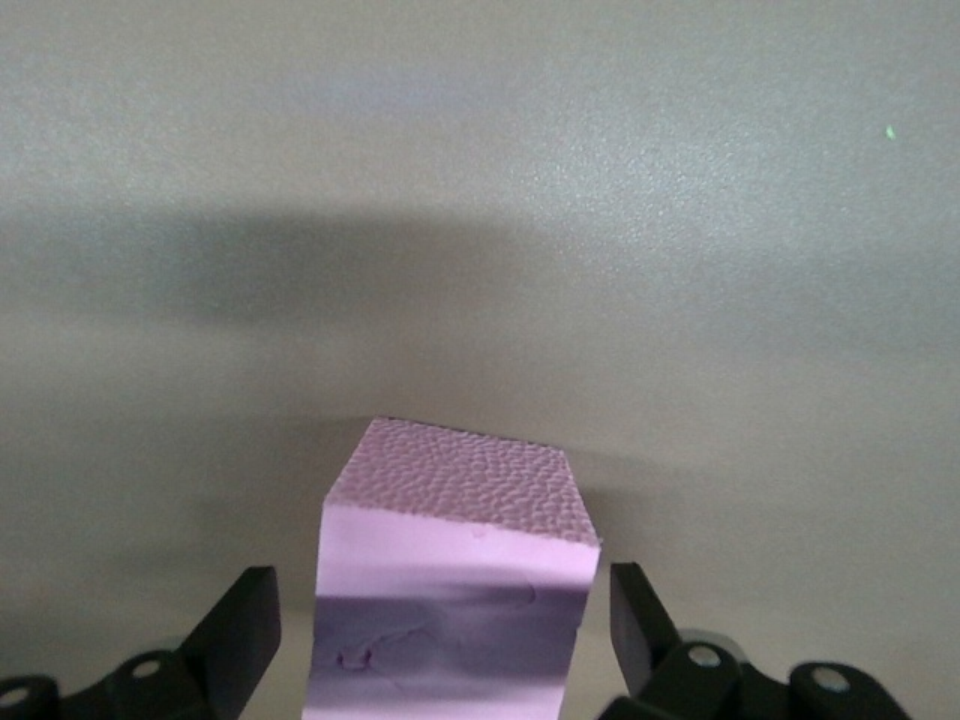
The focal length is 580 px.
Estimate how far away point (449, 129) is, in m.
0.16
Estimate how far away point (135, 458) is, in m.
0.18
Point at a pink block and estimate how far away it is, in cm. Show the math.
Position in the image: (461, 546)
Endpoints: (319, 566), (587, 592)
Apparent size = √((587 − 319)² + (592 − 566)²) = 269 px
Physical size ≈ 5.8 cm
Depth = focal length × physical size / apparent size = 580 × 5.8 / 269 = 12.5 cm
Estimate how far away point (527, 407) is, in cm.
17.7
